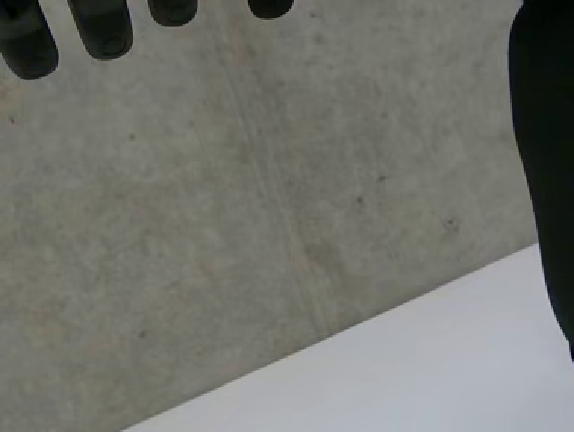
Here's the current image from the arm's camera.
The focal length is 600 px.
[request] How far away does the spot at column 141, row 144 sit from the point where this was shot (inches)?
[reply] 26.2
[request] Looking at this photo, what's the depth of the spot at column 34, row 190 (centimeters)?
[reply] 63.8
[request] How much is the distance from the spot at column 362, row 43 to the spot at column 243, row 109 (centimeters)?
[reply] 16.8
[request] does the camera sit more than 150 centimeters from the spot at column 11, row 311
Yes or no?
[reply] no
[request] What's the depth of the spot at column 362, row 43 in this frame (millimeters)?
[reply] 723
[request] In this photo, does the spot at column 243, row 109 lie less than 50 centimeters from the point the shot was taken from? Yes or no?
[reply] no
